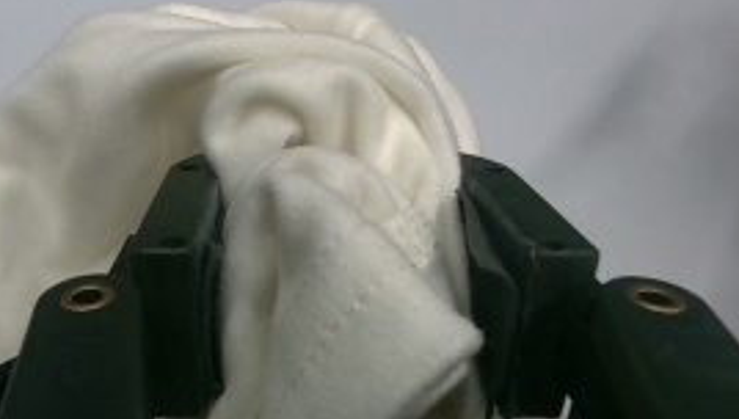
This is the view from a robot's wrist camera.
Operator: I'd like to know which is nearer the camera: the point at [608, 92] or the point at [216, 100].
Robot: the point at [216, 100]
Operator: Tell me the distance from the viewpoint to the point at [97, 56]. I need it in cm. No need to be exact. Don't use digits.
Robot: eleven centimetres
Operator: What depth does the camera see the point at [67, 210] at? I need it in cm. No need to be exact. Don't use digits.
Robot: twelve centimetres
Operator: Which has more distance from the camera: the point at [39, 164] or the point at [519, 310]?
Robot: the point at [39, 164]
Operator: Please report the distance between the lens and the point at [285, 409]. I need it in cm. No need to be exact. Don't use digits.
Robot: seven centimetres
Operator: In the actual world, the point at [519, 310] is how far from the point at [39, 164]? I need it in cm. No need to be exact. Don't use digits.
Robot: ten centimetres
